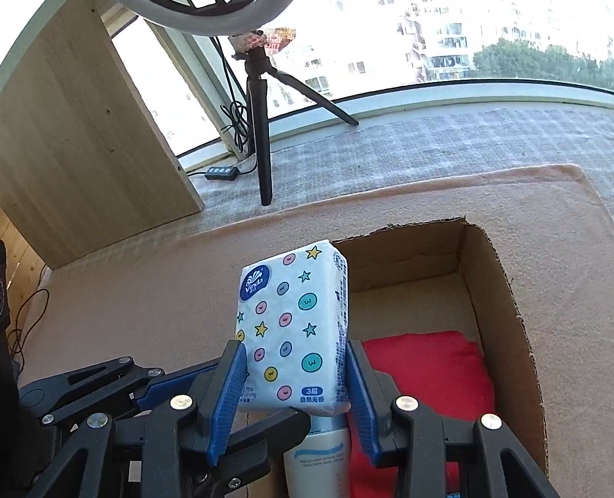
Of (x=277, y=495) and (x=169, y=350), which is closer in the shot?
(x=277, y=495)

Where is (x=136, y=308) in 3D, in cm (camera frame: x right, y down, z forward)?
(-22.8, 7.7, 33.4)

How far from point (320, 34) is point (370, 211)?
29.5cm

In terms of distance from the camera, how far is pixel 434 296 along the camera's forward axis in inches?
8.54

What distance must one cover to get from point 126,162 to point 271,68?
0.240m

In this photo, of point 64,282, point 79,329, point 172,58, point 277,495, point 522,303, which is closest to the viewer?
point 277,495

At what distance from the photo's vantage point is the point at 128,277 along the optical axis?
380 mm

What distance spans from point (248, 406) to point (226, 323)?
183mm

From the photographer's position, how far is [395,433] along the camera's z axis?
0.064m

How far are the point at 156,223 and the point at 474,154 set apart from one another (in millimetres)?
475

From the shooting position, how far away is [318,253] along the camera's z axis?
119mm

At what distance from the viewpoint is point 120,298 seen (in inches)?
14.17

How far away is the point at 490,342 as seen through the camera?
16.6 cm

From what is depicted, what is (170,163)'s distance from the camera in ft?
1.154

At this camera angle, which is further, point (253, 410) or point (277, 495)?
point (277, 495)

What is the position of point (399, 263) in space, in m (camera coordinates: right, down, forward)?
(0.072, 0.010, 0.219)

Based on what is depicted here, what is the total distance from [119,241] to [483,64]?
2.346 ft

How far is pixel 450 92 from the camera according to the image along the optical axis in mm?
376

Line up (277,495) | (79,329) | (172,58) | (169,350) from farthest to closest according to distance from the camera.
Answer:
(79,329)
(172,58)
(169,350)
(277,495)

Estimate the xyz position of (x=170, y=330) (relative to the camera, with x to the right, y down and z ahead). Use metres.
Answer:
(-0.154, 0.090, 0.292)

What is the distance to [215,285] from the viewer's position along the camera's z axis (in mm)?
307

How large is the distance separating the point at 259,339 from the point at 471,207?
0.827ft
